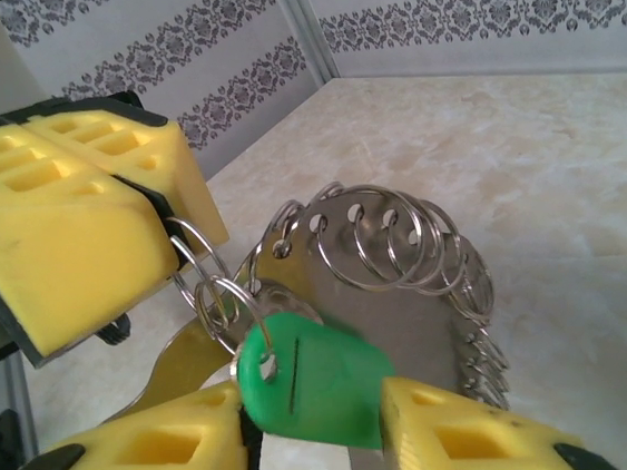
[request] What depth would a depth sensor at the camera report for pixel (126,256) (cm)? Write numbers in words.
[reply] Eight centimetres
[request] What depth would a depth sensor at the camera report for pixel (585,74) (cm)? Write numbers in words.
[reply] Fifty centimetres
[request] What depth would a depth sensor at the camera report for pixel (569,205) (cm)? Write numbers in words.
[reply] Thirty-eight centimetres
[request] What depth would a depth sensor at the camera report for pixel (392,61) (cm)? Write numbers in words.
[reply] Seventy-seven centimetres
